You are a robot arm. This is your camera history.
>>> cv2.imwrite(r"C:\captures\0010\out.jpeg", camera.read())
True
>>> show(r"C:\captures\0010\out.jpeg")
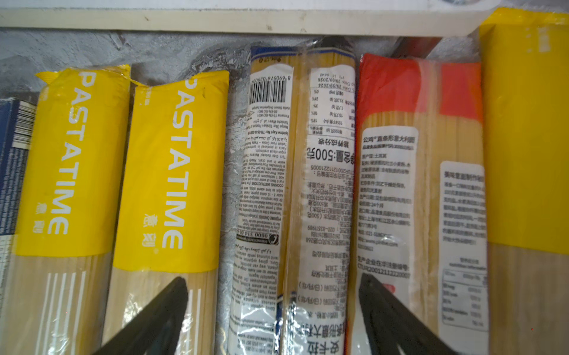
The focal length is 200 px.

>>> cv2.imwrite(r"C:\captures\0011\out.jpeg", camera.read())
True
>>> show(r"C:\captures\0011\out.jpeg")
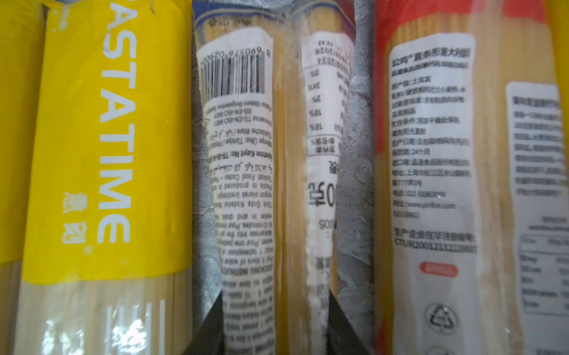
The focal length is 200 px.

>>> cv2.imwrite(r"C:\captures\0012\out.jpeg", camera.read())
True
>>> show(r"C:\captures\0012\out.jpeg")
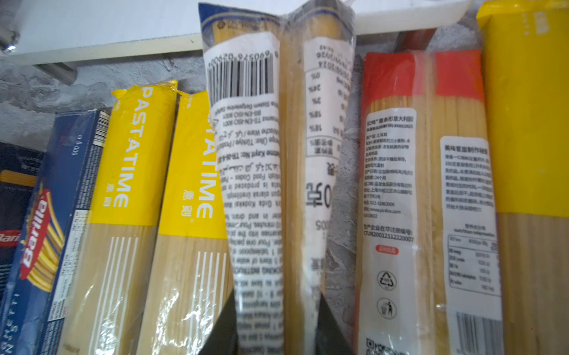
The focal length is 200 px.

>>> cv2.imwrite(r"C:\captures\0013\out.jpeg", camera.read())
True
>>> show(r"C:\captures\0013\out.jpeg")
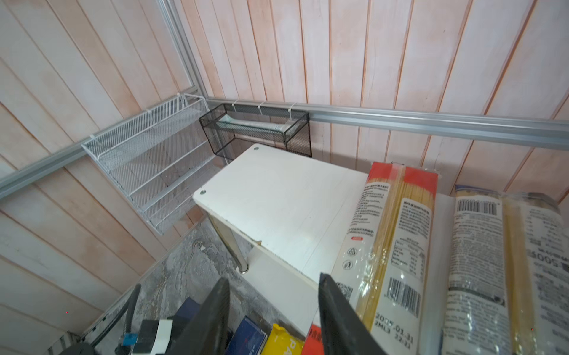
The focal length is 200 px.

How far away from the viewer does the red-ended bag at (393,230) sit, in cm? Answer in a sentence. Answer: Seen from the camera, the red-ended bag at (393,230) lies at a depth of 22.5 centimeters.
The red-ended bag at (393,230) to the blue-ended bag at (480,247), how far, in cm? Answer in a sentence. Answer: The distance separating the red-ended bag at (393,230) and the blue-ended bag at (480,247) is roughly 7.3 centimeters.
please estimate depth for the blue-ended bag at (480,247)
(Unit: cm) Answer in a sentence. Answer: The distance between the camera and the blue-ended bag at (480,247) comes out to 19.6 centimeters.
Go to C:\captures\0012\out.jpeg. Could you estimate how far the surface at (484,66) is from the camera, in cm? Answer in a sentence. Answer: The range from the camera to the surface at (484,66) is 15.6 centimeters.
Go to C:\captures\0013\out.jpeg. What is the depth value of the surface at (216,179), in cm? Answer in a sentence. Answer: Relative to the camera, the surface at (216,179) sits at a depth of 42.1 centimeters.
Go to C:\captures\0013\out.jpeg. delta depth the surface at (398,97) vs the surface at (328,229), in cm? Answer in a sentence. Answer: The surface at (398,97) is more remote from the camera than the surface at (328,229) by 13.6 centimeters.
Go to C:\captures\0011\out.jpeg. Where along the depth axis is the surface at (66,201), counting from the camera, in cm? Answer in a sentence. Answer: The surface at (66,201) appears at a camera distance of 9.3 centimeters.
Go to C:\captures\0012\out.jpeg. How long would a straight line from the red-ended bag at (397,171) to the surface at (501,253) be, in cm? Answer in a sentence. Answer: In the real scene, the red-ended bag at (397,171) and the surface at (501,253) are separated by 7.4 centimeters, point to point.
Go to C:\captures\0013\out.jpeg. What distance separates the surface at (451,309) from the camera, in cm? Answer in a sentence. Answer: As far as I can tell, the surface at (451,309) is 17.1 centimeters from the camera.
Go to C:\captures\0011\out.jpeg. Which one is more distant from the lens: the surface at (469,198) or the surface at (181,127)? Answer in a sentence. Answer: Between the surface at (181,127) and the surface at (469,198), the one that lies farther from the camera is the surface at (181,127).
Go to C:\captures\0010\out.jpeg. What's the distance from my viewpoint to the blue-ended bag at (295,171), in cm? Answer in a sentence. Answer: Relative to the camera, the blue-ended bag at (295,171) sits at a depth of 14.4 centimeters.
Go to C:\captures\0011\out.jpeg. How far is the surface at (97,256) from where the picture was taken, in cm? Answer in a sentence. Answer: Looking through the camera, the surface at (97,256) is about 9.1 centimeters away.
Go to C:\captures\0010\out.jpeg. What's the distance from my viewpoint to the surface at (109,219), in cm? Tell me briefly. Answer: The surface at (109,219) sits 16.5 centimeters from the camera.
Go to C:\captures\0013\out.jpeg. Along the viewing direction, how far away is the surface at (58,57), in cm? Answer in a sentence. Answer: The surface at (58,57) has a depth from the camera of 47.6 centimeters.
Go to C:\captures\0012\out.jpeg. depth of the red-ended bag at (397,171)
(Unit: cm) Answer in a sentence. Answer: Looking through the camera, the red-ended bag at (397,171) is about 14.1 centimeters away.
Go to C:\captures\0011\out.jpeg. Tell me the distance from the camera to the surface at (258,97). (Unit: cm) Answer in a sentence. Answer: Relative to the camera, the surface at (258,97) sits at a depth of 7.2 centimeters.
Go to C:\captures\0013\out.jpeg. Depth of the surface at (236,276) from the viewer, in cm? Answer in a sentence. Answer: In camera coordinates, the surface at (236,276) has a depth of 62.3 centimeters.
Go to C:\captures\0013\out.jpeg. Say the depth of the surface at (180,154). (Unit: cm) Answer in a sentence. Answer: The surface at (180,154) appears at a camera distance of 76.4 centimeters.
